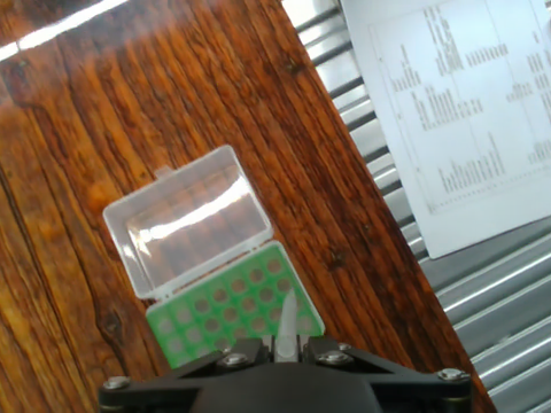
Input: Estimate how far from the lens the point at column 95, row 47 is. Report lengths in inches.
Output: about 22.4 in
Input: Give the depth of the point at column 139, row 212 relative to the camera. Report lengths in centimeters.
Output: about 49.3 cm
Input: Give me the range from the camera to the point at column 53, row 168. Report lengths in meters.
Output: about 0.568 m
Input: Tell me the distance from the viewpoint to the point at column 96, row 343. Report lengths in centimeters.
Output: about 56.5 cm
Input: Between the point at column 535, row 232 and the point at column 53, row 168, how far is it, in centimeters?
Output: about 52.6 cm
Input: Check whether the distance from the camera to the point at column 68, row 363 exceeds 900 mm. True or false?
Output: false
